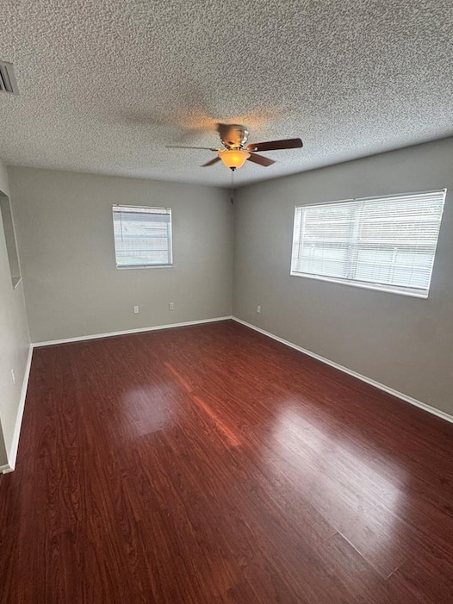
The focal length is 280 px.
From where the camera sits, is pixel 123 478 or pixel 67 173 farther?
pixel 67 173

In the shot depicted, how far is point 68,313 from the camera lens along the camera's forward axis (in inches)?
163

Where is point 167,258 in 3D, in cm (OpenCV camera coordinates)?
(-100, -72, 477)

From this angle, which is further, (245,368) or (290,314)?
(290,314)

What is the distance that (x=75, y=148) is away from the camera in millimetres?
2803

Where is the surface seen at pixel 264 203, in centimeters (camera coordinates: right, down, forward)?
(60, -154, 447)

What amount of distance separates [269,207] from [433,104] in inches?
105

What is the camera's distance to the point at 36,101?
1806mm

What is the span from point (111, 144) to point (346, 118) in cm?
204

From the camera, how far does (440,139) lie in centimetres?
243

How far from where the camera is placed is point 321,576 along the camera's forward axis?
132cm

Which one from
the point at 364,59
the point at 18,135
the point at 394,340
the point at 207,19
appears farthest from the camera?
the point at 394,340

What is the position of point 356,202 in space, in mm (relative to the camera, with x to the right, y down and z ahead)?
(1467, -1111, 3194)

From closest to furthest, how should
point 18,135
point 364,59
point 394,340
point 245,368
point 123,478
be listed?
point 364,59 < point 123,478 < point 18,135 < point 394,340 < point 245,368

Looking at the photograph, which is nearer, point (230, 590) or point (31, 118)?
point (230, 590)

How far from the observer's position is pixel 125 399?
2758 millimetres

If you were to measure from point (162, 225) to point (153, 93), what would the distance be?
3.00 meters

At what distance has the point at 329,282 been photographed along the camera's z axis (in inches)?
139

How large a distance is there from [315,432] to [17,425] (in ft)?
8.06

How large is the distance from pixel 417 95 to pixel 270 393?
258 cm

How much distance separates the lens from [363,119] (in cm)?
206

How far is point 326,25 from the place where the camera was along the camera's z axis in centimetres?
113

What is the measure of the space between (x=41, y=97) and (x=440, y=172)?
3.07 metres
